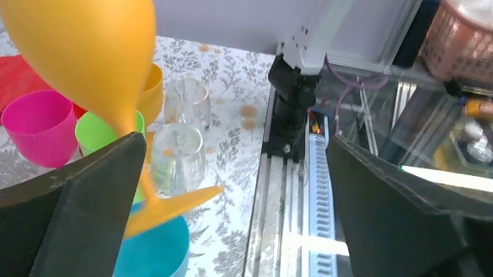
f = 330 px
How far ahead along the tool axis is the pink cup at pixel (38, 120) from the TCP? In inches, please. Approximately 7.5 in.
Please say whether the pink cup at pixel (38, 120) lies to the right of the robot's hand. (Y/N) N.
